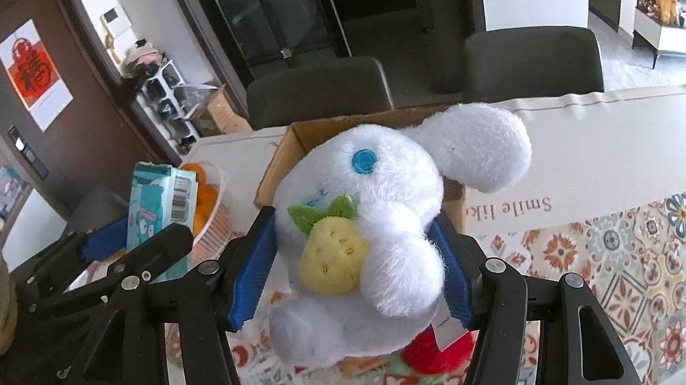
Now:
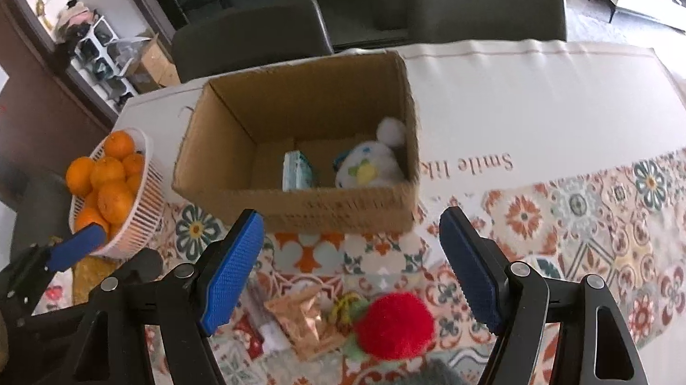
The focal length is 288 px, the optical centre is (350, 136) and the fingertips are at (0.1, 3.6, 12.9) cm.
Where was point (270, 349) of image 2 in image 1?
[316, 365]
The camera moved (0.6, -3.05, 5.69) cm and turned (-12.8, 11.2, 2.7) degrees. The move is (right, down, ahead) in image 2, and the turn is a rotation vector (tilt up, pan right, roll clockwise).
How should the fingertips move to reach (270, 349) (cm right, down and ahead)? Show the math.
Match in image 1: (316, 365)
Lens distortion: large, but it has little effect on this depth
Without the rotation = (316, 365) rotated by (12.8, -11.2, -2.7) degrees = (274, 283)
Disparity in y = 283 - 349 = -66 px
Pixels from centre = 283 - 136 = 147 px
Depth = (focal length × move down - pixels from centre × move ahead) / disparity = (288 × (-3.05) - 147 × 5.69) / (-66) = (-878.4 - 836.43) / (-66) = -1714.83 / (-66) = 26.0 cm
Right of the camera ≈ -9.3 cm
Down from the camera ≈ 25.2 cm
Offset = (right, down, depth) - fingertips = (-9.3, 25.2, 26.0) - (0.1, 3.6, 12.9) = (-9.4, 21.6, 13.1) cm
Between the fingers? no
